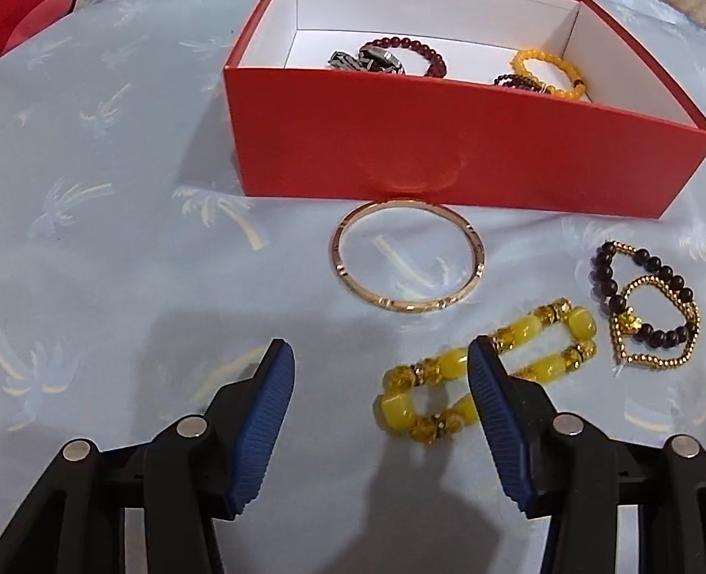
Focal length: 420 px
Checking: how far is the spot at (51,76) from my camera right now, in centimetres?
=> ~23.8 cm
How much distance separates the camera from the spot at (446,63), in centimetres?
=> ~25.3 cm
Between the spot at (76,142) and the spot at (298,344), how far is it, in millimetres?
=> ~185 mm
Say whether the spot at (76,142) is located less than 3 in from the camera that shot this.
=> no
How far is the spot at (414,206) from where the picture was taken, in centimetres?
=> ~17.9 cm
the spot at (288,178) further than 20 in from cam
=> no
